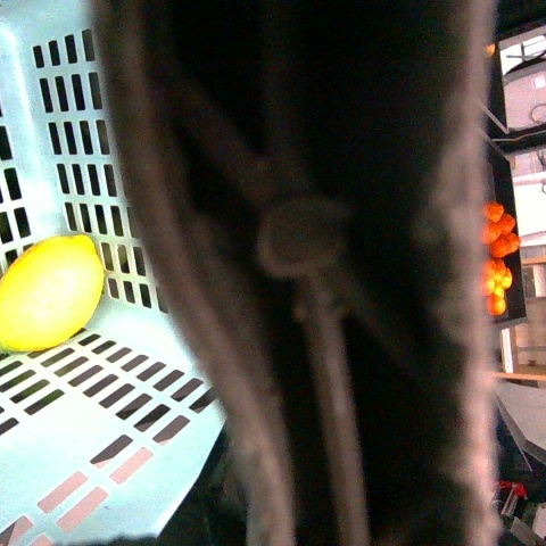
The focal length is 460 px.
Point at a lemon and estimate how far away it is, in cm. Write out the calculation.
Location: (47, 292)
Opposite edges: (44, 239), (51, 348)
Size in the image = √((51 - 44)² + (348 - 239)²) = 109 px
True size ≈ 7.6 cm
Distance = focal length · true size / size in the image = 460 · 7.6 / 109 = 32.1 cm
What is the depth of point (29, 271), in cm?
30.0
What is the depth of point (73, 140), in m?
0.299
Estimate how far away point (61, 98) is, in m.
0.287
